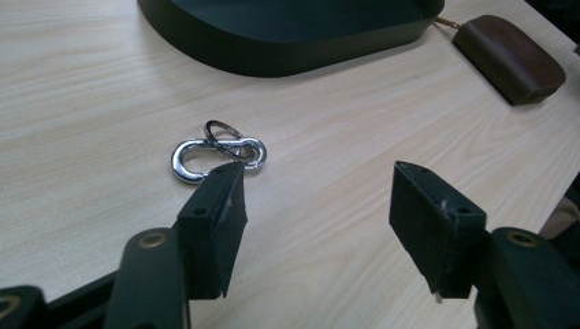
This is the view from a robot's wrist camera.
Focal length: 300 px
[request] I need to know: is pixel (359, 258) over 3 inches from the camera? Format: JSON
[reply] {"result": true}
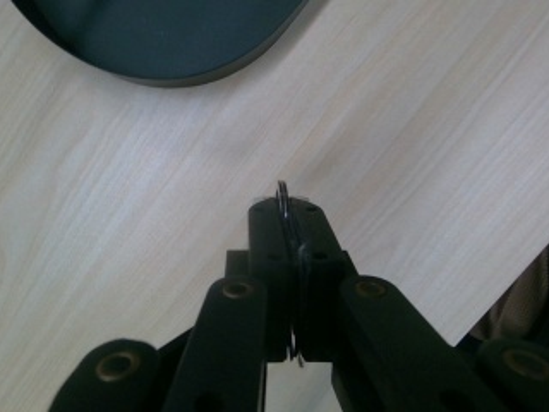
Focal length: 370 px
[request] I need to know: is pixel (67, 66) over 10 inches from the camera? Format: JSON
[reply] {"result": false}
